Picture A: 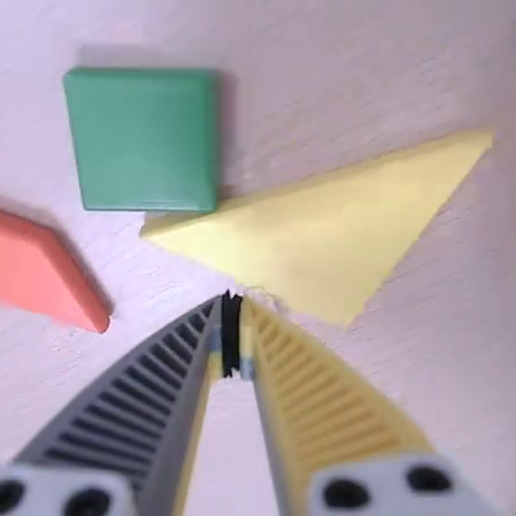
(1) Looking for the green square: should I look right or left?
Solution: left
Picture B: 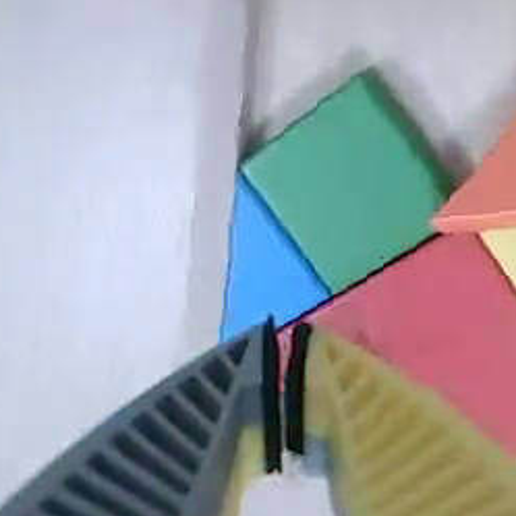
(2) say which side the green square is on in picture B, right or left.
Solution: right
